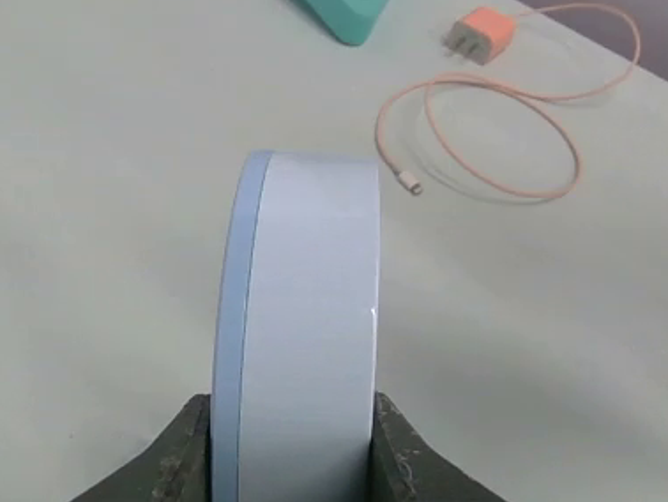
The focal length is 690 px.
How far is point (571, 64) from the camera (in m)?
0.638
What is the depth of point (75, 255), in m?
0.420
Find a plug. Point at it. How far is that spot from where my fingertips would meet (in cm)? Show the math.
Where the fingertips would meet: pixel (290, 413), depth ≈ 14.9 cm
Plug: pixel (479, 34), depth ≈ 60.2 cm
Ahead = object depth - fingertip depth = 60.2 - 14.9 = 45.3 cm
Right of the fingertips ≈ 16.0 cm
Down from the fingertips ≈ -27.7 cm
Straight-line distance = sqrt(ahead^2 + right^2 + down^2) = sqrt(45.3^2 + 16.0^2 + (-27.7)^2) = 55.5 cm
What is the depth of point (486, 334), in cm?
42.8
